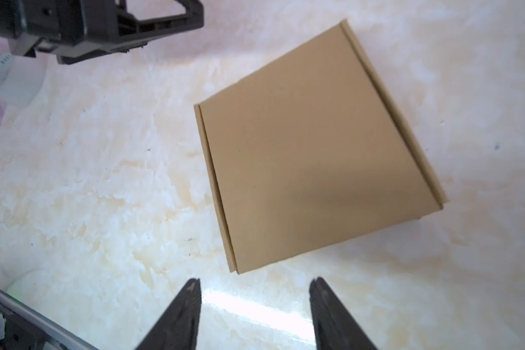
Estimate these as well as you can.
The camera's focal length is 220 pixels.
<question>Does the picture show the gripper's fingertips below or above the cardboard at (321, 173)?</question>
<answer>Below.</answer>
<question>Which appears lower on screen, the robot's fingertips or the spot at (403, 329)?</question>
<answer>The spot at (403, 329).</answer>
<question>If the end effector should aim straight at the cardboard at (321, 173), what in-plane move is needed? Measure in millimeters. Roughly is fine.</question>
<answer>right: 52, up: 11</answer>
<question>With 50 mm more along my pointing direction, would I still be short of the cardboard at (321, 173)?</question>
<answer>Yes.</answer>
